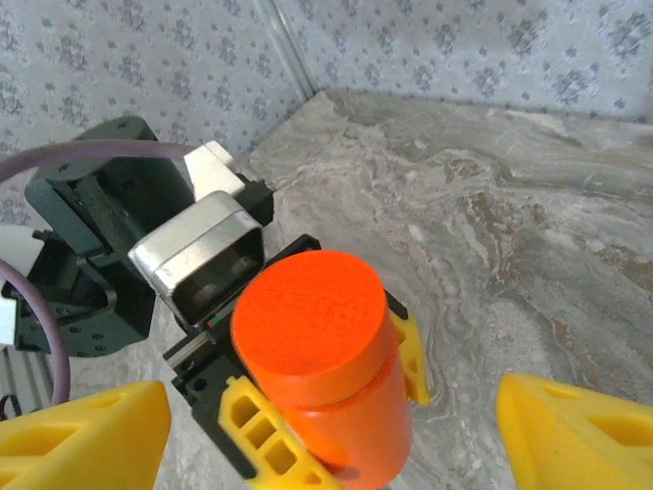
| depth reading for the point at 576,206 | 43.0 cm |
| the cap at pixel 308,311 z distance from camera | 12.0 cm |
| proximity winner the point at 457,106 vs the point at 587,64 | the point at 587,64 |
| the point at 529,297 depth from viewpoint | 38.4 cm |
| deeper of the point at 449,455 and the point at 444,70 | the point at 444,70 |
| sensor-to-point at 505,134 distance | 54.8 cm |
